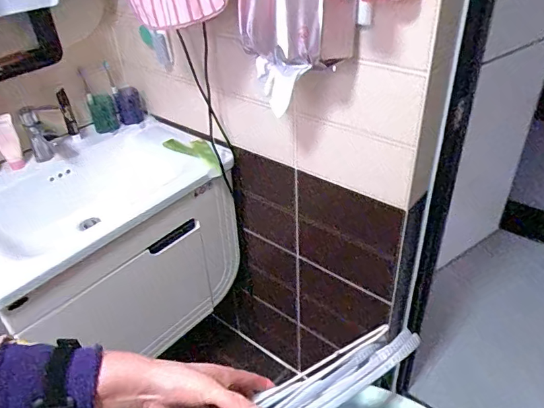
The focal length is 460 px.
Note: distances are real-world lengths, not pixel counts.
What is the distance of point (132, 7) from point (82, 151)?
0.587m

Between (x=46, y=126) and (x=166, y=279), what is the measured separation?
0.609 metres

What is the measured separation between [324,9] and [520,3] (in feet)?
3.641

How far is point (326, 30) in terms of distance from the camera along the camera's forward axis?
77.4 centimetres

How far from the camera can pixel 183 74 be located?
1.436 meters

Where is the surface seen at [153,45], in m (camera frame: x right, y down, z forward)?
(-0.357, -0.475, 1.360)

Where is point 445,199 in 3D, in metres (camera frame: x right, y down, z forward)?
(0.411, -0.010, 1.104)

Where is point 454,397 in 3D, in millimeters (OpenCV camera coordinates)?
(727, 775, 1859)

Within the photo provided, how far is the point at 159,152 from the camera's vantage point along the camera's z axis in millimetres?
1446

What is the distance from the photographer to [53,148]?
55.48 inches

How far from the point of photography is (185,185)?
125.7 cm

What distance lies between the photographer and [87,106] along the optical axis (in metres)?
1.676

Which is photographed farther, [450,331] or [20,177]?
[450,331]

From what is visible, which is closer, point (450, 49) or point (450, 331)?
point (450, 49)

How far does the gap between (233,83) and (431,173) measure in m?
0.527

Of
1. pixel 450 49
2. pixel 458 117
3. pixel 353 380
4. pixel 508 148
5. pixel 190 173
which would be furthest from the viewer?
pixel 508 148

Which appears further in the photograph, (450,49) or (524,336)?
(524,336)

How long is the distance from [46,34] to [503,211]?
2027 millimetres

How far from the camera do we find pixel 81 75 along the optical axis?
153.9 centimetres

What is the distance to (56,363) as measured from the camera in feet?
1.427

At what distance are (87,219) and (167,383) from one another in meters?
1.012

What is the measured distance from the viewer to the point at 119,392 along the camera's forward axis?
0.443 metres

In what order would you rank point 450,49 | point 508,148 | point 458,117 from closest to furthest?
1. point 450,49
2. point 458,117
3. point 508,148
